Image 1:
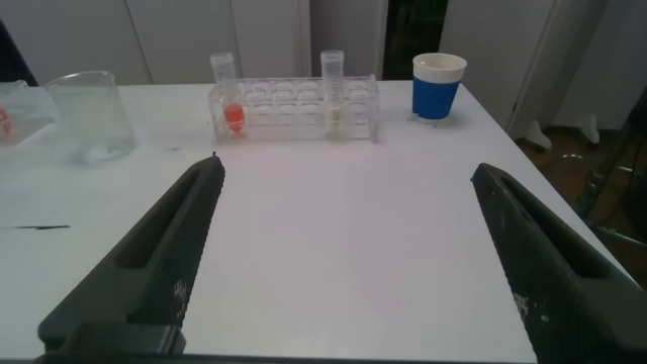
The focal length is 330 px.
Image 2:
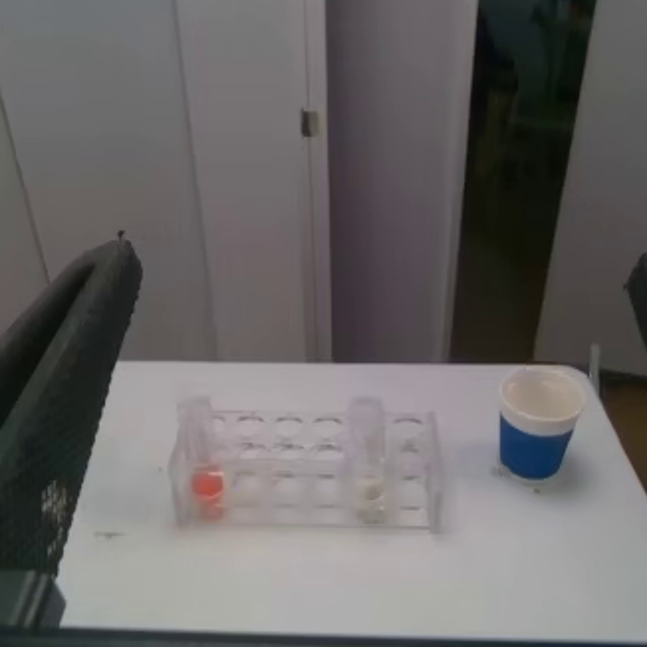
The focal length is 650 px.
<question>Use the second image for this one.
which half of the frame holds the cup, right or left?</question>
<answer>right</answer>
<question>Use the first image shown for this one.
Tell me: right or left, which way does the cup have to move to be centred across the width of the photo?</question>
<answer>left</answer>
